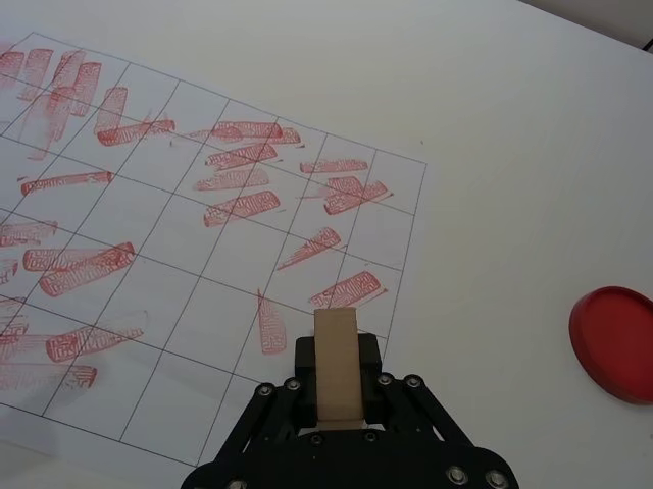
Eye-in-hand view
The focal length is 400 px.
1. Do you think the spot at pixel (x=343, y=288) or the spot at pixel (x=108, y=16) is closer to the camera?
spot at pixel (x=343, y=288)
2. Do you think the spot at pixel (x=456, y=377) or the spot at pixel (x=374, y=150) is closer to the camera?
spot at pixel (x=456, y=377)
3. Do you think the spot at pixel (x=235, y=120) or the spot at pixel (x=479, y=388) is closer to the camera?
spot at pixel (x=479, y=388)
